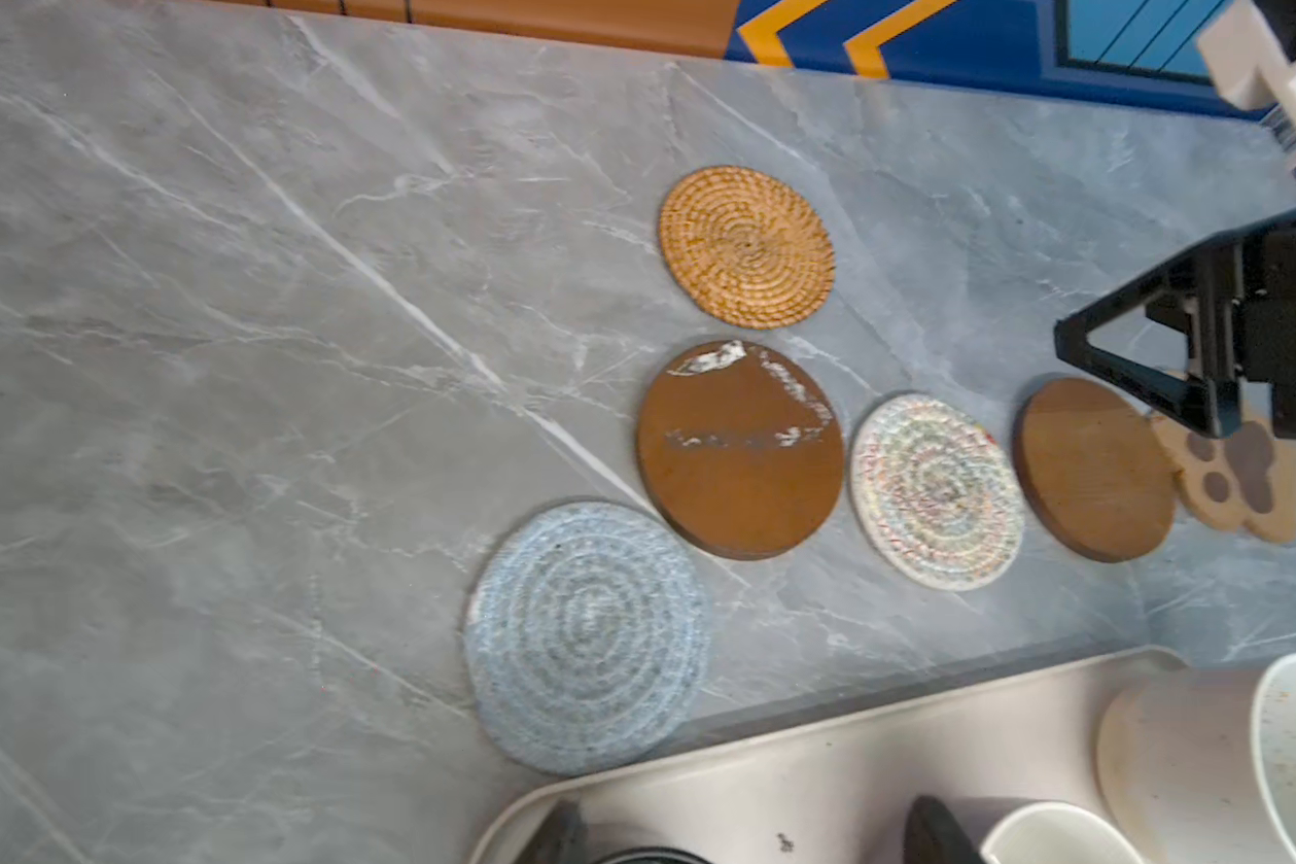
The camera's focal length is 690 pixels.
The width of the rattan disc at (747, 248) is ten centimetres.
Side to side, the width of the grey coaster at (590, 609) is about ten centimetres.
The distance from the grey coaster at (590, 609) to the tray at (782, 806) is twelve centimetres.
